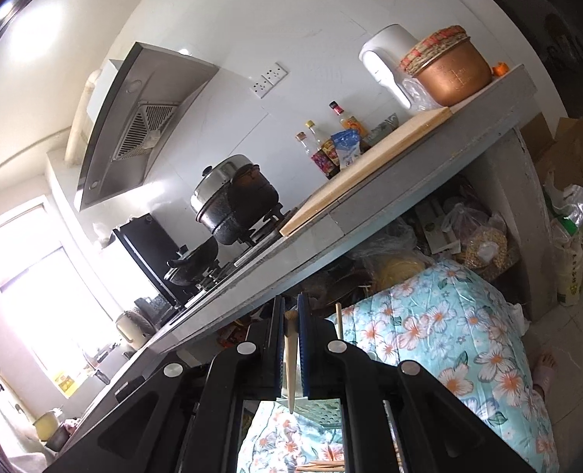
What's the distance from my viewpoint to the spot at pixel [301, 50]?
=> 0.804 meters or so.
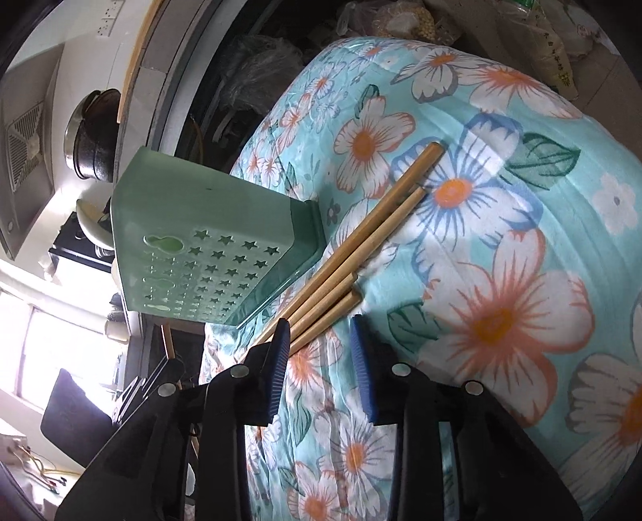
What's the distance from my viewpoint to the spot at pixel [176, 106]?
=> 0.324 meters or so.
